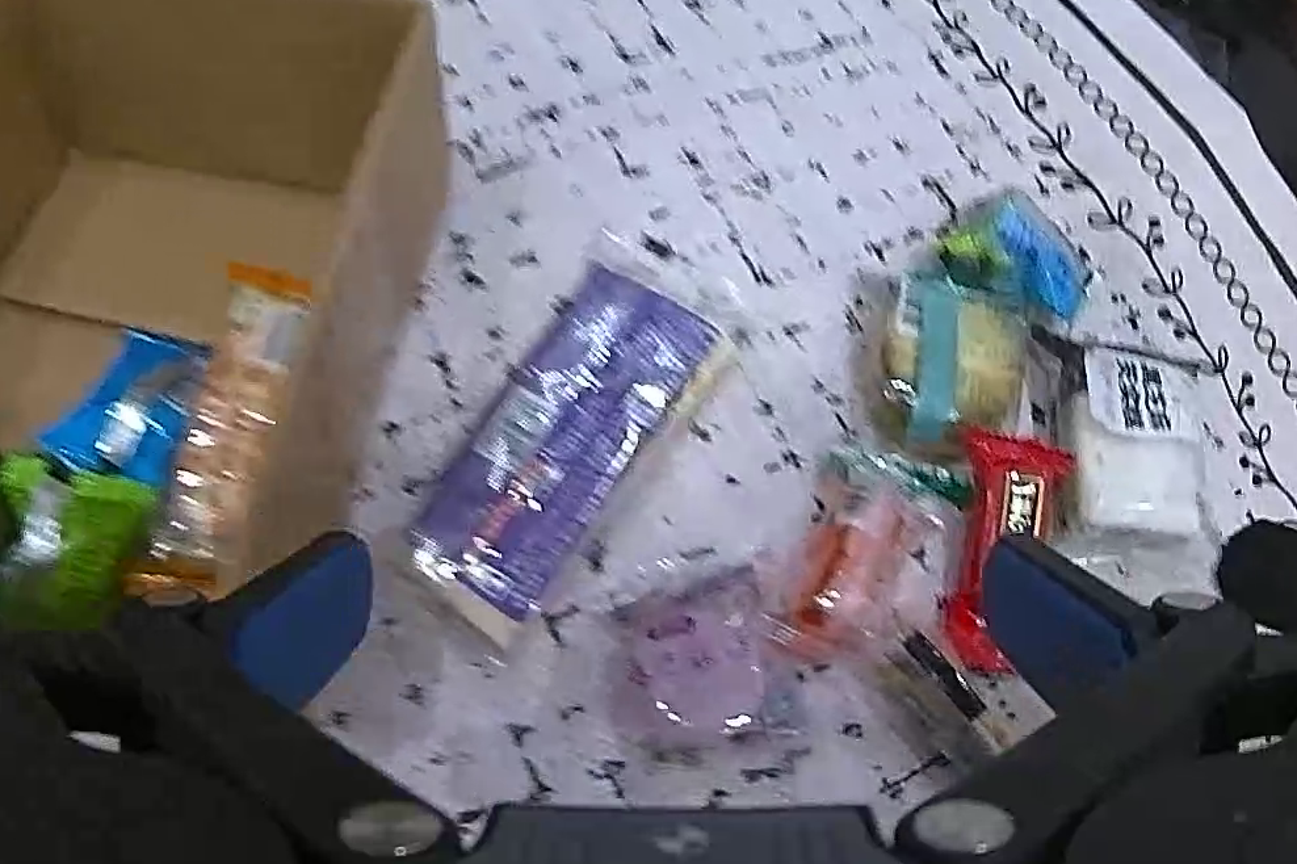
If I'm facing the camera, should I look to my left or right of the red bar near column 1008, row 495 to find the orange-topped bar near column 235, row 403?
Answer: Right.
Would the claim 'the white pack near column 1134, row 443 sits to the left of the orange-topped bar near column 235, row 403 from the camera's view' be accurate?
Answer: No.
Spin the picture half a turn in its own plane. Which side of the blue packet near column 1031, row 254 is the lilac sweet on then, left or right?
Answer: Right.
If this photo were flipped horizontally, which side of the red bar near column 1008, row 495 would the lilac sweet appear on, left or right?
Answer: Right.
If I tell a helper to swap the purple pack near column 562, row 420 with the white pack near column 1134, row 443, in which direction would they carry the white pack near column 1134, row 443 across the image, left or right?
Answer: Left.
